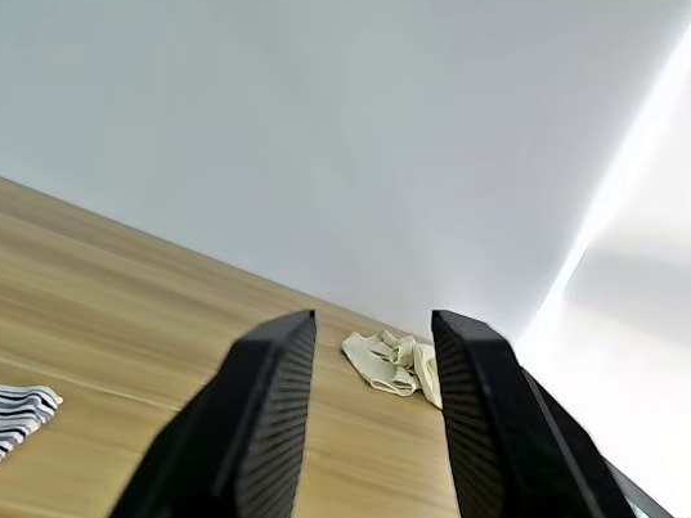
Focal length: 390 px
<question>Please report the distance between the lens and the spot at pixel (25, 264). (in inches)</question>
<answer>Roughly 16.8 inches.</answer>
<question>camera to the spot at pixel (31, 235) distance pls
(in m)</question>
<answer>Depth: 0.498 meters.</answer>
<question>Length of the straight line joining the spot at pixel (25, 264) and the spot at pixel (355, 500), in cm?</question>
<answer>Somewhere around 42.9 centimeters.</answer>
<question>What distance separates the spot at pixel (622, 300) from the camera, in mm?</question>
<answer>796 millimeters, roughly.</answer>
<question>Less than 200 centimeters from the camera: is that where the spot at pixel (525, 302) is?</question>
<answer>Yes</answer>
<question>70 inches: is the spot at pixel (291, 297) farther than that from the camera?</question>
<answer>No</answer>
